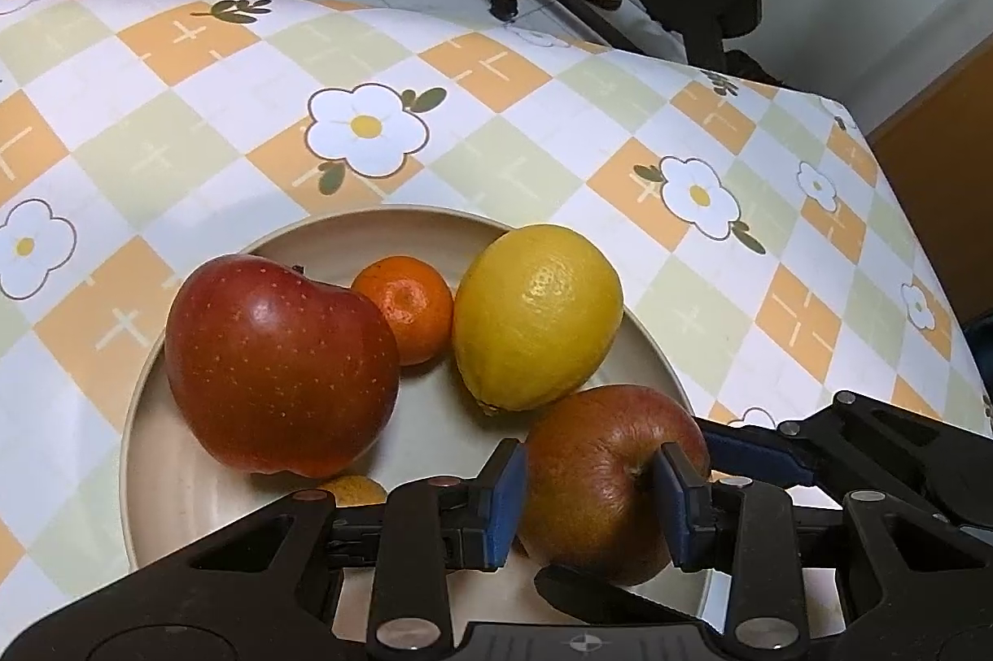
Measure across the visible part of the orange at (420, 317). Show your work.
Actual span ~ 3.6 cm
Edges: (381, 258), (442, 351)
Apparent span = sqrt((442 - 381)**2 + (351 - 258)**2) = 111 px
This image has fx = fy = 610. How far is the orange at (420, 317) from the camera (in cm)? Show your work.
Depth = focal length * actual span / apparent span = 610 * 3.6 / 111 = 19.8 cm
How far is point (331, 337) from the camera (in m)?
0.142
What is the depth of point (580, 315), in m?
0.187
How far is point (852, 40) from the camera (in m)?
1.131
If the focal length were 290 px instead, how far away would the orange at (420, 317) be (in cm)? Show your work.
Depth = focal length * actual span / apparent span = 290 * 3.6 / 111 = 9.4 cm
